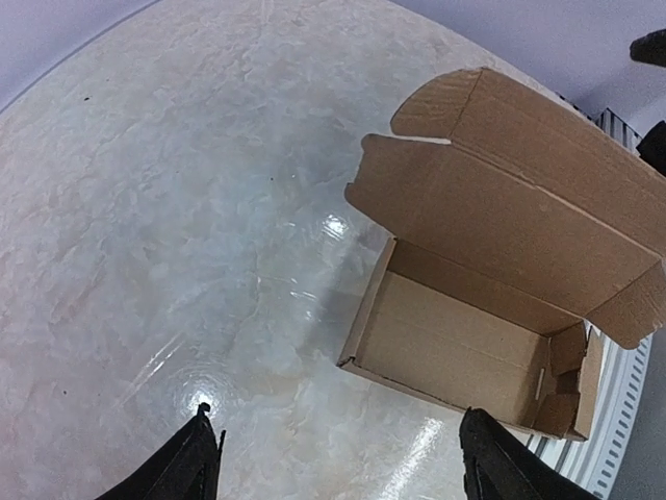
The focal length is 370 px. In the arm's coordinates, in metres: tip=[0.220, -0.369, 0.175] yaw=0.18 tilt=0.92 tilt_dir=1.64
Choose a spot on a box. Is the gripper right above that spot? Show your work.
Box: at (526, 221)
Going straight down, the gripper lands at: (305, 425)
Error right in the image ≈ 0.125 m
Error up in the image ≈ 0.107 m
Image right, in the arm's axes = (cos(yaw), sin(yaw)) = (cos(0.18), sin(0.18)) = (0.984, 0.179)
Image up, in the arm's axes = (-sin(yaw), cos(yaw)) = (-0.179, 0.984)
Move = error right × image right + error up × image up = 0.125 × (0.984, 0.179) + 0.107 × (-0.179, 0.984) = (0.104, 0.128) m
New position = tip + move = (0.220, -0.369) + (0.104, 0.128) = (0.324, -0.241) m
Length of the move = √(0.104² + 0.128²) = 0.165 m
Lined up (within 0.02 m)? 0.165 ≥ 0.02, so no
